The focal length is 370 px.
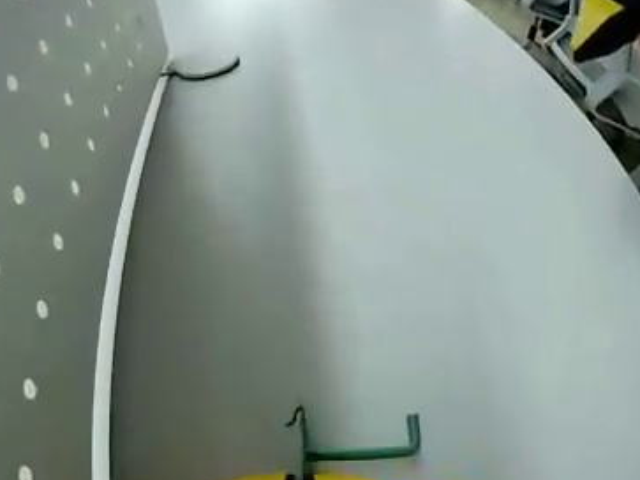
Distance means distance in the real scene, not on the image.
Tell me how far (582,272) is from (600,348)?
4.3 cm

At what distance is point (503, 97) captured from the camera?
25.8 cm

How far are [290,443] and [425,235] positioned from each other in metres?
0.110

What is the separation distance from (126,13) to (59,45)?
0.088m

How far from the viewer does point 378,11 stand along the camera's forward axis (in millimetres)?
346

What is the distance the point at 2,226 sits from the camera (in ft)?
0.247

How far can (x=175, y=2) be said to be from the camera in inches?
14.92

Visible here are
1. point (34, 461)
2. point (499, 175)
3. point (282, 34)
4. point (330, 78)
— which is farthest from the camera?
point (282, 34)

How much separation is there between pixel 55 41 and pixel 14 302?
0.316 ft

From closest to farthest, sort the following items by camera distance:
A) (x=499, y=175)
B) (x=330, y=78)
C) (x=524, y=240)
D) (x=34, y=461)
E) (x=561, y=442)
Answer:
(x=34, y=461) < (x=561, y=442) < (x=524, y=240) < (x=499, y=175) < (x=330, y=78)

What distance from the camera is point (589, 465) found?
110 millimetres

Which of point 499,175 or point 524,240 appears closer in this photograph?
point 524,240

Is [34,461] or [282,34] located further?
[282,34]

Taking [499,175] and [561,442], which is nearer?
[561,442]

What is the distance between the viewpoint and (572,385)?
0.431ft

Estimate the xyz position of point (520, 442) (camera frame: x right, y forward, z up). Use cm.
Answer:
(8.3, 11.8, -7.7)

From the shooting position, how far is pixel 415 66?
27.2 centimetres

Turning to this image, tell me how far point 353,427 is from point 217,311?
7.1cm

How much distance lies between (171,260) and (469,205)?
15.1 centimetres

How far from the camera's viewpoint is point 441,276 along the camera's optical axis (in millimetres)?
160

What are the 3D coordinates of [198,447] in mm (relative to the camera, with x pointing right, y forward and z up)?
(-44, 114, -74)

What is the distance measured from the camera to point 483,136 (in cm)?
22.3

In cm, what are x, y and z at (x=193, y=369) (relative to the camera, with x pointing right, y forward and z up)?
(-4.9, 13.2, -4.9)
